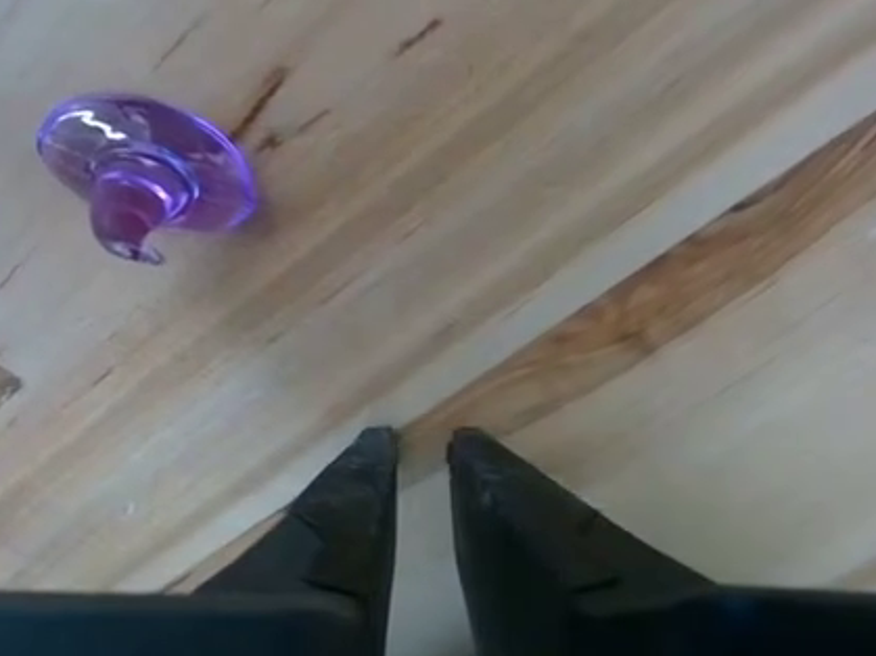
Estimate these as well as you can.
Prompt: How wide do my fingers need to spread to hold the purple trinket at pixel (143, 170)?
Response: about 1.7 centimetres

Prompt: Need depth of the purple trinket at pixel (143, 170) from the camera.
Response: about 7.2 centimetres

